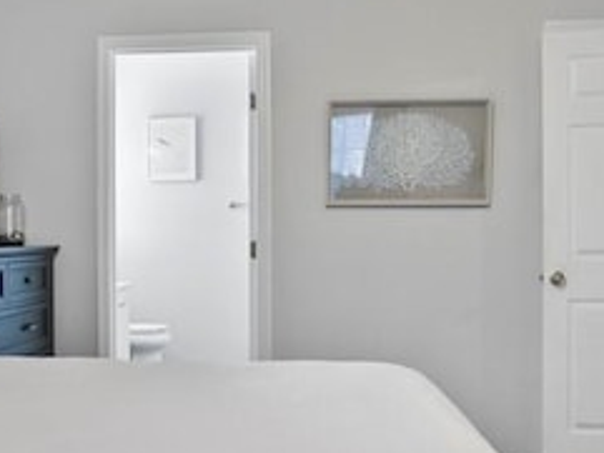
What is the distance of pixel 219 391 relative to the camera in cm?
200

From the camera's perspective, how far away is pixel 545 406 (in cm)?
394

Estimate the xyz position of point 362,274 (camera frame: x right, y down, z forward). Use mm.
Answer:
(262, 207, 3988)

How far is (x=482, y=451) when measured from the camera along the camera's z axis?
1674 mm

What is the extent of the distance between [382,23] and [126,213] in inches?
95.6

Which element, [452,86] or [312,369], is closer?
[312,369]

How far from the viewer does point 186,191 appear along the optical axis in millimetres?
5559

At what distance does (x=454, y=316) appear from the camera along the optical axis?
4003 millimetres

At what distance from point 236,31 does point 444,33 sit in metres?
0.95

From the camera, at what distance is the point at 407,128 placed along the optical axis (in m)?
3.94

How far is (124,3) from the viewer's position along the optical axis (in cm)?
393

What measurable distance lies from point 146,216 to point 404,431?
13.5 feet

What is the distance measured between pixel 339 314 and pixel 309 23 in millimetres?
1348

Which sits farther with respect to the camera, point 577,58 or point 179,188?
point 179,188

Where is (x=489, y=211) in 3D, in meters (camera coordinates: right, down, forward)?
(0.83, -0.08, 3.98)

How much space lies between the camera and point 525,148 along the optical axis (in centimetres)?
396

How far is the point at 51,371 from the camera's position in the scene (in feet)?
7.29

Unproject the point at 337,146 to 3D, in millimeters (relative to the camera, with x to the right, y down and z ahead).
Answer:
(153, -376, 3950)

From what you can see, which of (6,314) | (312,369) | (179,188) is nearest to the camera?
(312,369)

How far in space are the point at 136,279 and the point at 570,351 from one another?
111 inches

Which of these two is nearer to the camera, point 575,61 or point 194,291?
point 575,61

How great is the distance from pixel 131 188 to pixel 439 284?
2.42 m

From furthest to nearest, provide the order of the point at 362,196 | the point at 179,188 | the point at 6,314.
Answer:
1. the point at 179,188
2. the point at 362,196
3. the point at 6,314
